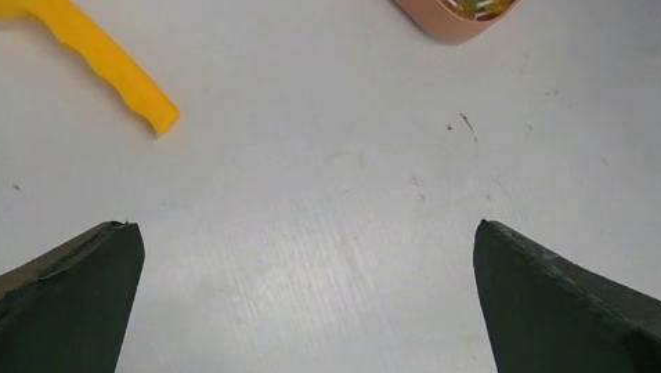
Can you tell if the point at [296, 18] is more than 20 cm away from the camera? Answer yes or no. yes
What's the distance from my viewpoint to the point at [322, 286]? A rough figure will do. approximately 41 cm
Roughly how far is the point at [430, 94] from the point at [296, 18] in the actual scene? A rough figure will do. approximately 12 cm
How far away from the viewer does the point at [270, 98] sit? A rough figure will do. approximately 43 cm
